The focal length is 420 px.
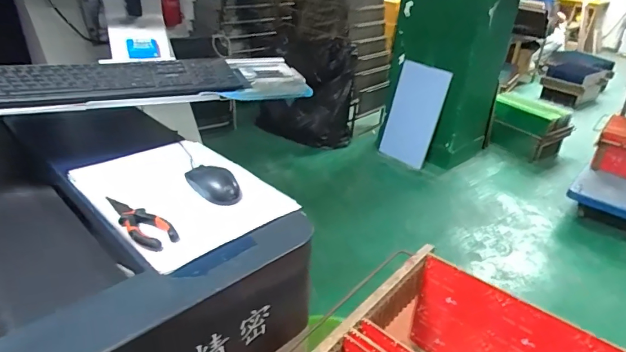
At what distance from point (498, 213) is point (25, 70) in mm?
2170

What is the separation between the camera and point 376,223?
2.087m

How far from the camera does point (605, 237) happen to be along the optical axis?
215.6cm

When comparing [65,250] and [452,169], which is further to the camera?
[452,169]

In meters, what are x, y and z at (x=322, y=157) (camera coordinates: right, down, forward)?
(0.068, -0.119, 2.808)

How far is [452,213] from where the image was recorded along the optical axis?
87.69 inches

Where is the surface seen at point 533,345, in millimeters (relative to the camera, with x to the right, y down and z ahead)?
(350, 268, 653)

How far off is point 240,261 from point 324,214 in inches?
44.13

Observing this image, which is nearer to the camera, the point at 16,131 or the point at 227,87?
the point at 227,87

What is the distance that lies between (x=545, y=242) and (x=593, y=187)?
0.482m

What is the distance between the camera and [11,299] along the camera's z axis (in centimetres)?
78.0

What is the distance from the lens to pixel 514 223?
2.210 metres

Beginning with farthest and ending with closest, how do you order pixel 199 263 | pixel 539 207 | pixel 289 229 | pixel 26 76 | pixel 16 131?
pixel 539 207 → pixel 16 131 → pixel 26 76 → pixel 289 229 → pixel 199 263

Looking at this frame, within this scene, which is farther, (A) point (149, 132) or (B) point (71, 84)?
(A) point (149, 132)

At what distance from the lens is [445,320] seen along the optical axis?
763 millimetres

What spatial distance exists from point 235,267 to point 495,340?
0.468m

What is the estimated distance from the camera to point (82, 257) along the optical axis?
2.548ft

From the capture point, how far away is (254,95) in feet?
2.792

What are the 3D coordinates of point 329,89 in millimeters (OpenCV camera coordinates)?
(111, -568, 2779)

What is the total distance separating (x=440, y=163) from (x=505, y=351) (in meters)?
2.077

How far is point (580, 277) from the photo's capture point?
184.4 centimetres

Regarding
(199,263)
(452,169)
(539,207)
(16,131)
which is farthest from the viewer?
(452,169)

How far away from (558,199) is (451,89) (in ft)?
2.947
